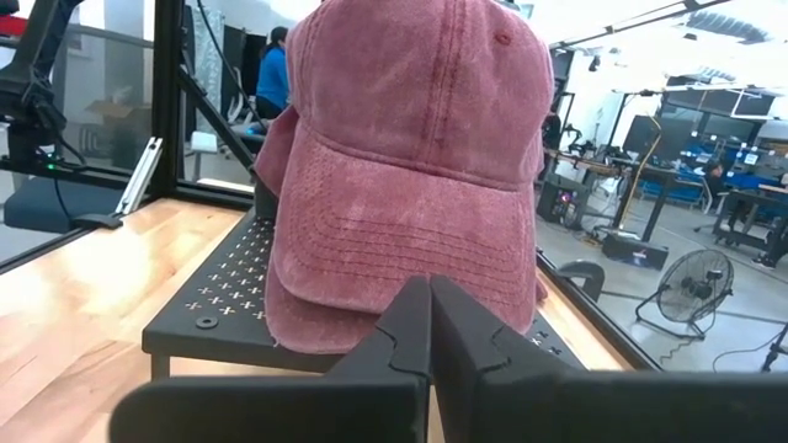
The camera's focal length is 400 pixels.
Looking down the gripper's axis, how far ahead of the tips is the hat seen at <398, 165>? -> 0.084 meters.
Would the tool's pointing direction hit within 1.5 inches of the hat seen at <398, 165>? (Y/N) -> Y.
